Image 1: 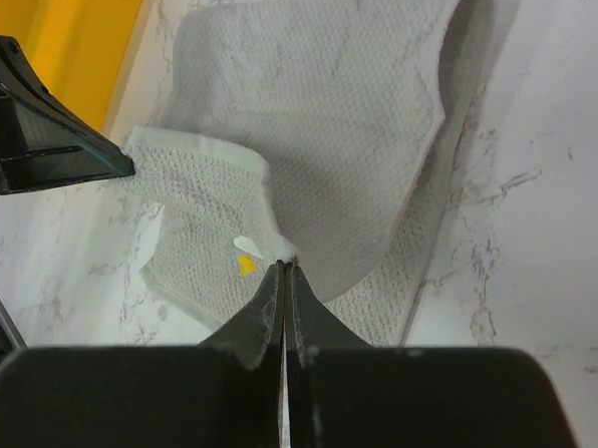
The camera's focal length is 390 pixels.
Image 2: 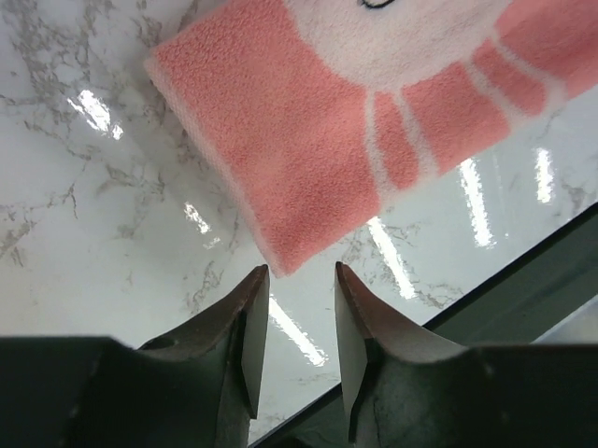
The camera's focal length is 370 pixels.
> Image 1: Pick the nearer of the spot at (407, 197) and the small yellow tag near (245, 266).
The spot at (407, 197).
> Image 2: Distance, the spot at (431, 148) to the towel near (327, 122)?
Roughly 0.057 m.
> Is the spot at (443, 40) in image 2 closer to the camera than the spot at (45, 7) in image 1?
Yes.
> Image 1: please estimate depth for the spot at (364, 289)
Roughly 0.226 m.
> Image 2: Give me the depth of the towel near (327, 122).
Roughly 0.169 m.
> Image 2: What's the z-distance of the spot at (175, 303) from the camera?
Roughly 0.210 m.
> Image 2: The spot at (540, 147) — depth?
Roughly 0.257 m.
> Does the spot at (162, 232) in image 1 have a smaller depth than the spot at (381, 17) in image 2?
No.
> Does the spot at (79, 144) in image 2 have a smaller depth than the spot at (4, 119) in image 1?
Yes.
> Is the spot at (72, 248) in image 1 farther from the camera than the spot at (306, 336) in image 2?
Yes.
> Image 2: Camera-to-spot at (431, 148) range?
Roughly 0.186 m.
